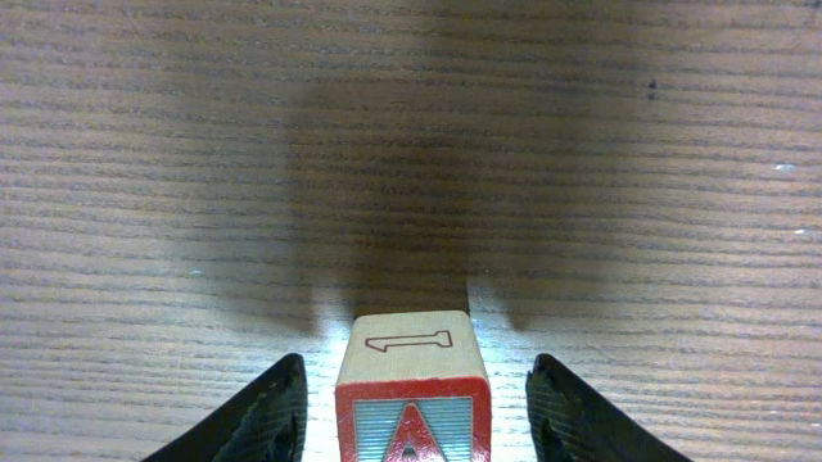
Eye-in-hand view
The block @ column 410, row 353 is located 0.5 inches from the end effector's fingertips.
